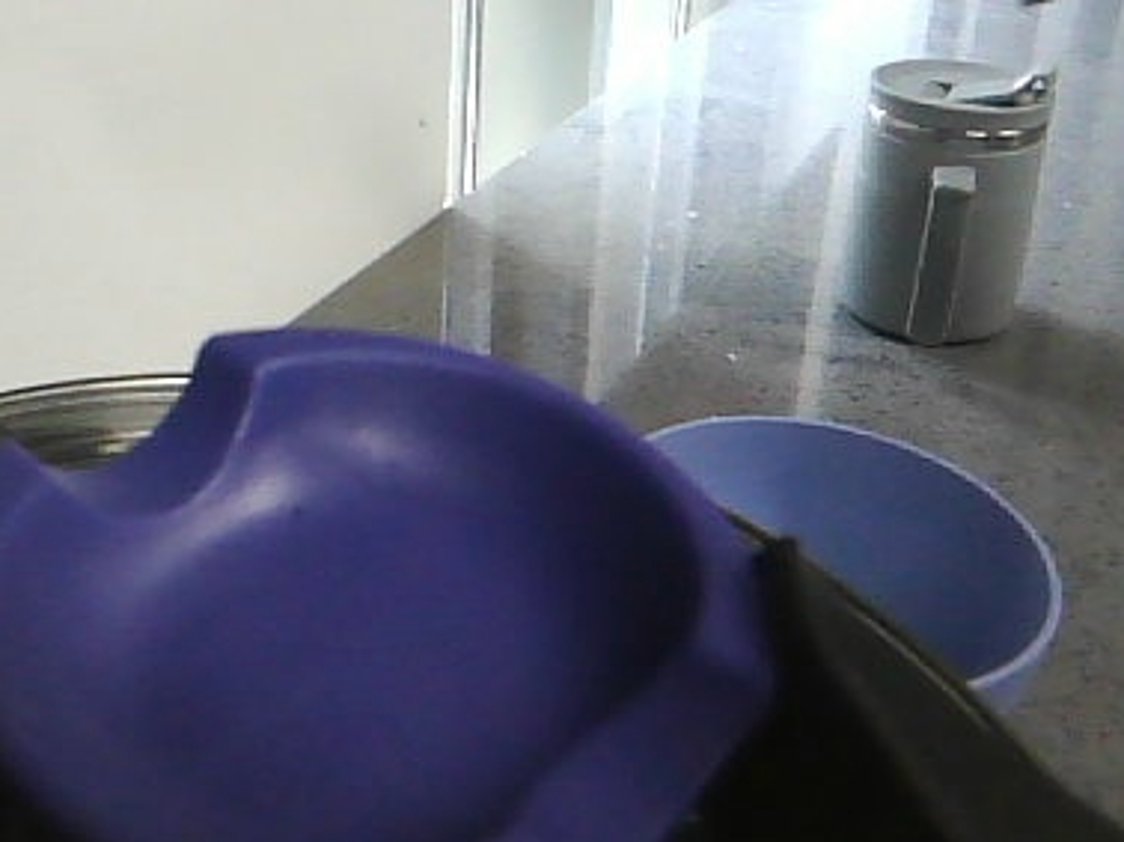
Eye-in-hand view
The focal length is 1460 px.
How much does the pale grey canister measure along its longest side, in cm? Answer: 14.0
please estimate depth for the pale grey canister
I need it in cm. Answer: 69.2
